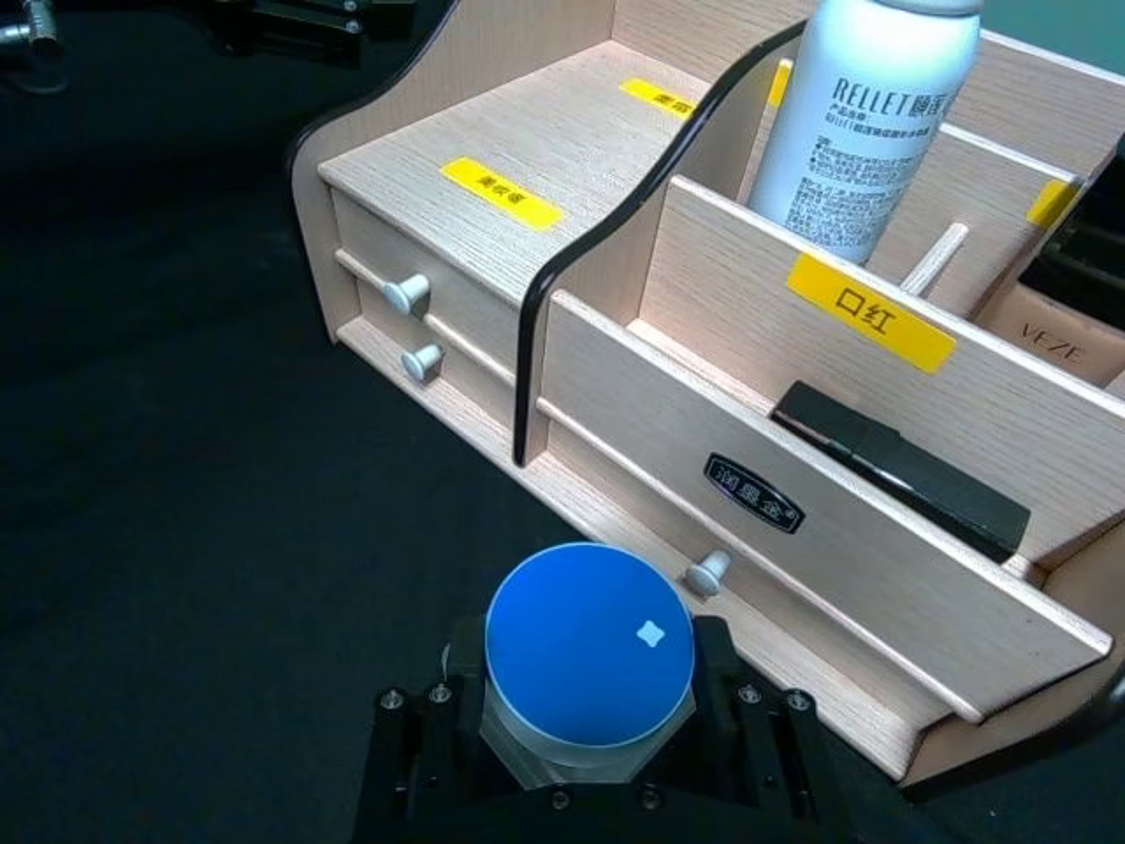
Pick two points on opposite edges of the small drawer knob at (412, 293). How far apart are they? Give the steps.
Actual size ≈ 1.7 cm
Edge pixels: (386, 301), (430, 288)
Size in the image = √((430 − 386)² + (301 − 288)²) = 46 px
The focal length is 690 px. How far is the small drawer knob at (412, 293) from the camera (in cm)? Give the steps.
Distance from the camera = focal length × actual size ÷ size in the image = 690 × 1.7 ÷ 46 = 25.5 cm
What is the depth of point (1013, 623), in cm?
15.5
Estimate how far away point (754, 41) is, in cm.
28.8
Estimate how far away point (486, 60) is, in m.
0.281
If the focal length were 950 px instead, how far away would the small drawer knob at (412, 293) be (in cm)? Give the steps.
Distance from the camera = focal length × actual size ÷ size in the image = 950 × 1.7 ÷ 46 = 35.1 cm
